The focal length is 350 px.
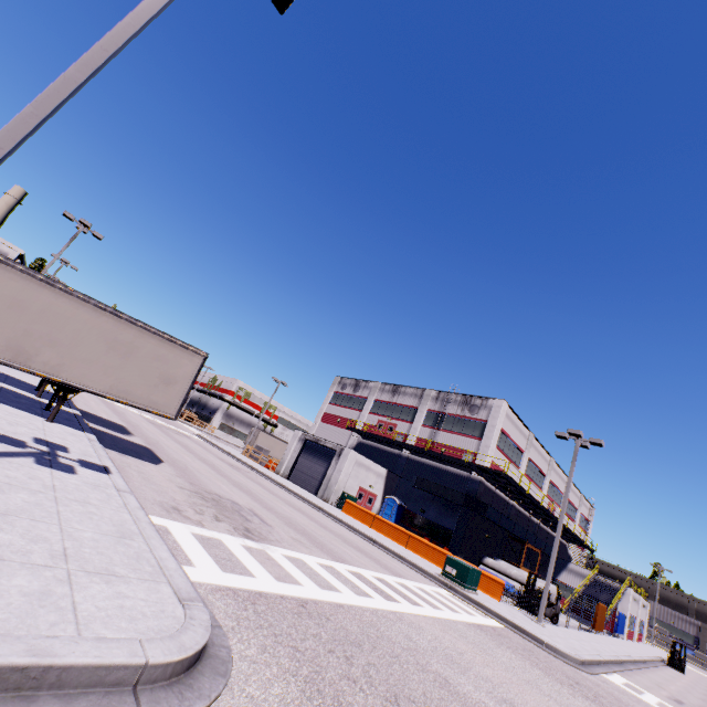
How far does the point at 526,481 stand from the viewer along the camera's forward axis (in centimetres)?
3841

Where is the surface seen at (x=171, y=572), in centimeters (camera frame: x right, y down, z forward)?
(-262, 316, 509)

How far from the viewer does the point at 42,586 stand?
360cm

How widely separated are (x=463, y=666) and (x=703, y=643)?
293 feet

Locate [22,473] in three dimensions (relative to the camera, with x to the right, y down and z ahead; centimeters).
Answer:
(-579, 210, 618)

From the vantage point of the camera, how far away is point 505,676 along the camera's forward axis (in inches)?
331

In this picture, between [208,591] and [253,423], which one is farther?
[253,423]

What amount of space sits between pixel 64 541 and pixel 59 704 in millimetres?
2448

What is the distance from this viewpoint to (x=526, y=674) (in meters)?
9.38

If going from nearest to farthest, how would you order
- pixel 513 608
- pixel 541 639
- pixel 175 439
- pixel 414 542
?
pixel 541 639 → pixel 513 608 → pixel 414 542 → pixel 175 439

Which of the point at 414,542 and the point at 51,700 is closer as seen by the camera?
the point at 51,700

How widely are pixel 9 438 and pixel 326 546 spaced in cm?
1044

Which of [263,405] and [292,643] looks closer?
[292,643]

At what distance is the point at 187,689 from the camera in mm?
3434

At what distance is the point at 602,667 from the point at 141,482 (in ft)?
65.9

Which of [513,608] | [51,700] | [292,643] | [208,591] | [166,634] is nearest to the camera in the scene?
[51,700]

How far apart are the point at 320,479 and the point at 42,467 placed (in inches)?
1078

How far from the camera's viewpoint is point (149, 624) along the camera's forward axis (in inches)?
149

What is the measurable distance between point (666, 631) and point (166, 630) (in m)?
94.0

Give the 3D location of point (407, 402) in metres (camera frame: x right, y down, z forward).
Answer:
(6.20, 5.69, 40.94)

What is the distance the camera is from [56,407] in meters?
11.2

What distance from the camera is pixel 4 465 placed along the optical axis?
243 inches

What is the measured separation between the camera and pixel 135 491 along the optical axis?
924cm
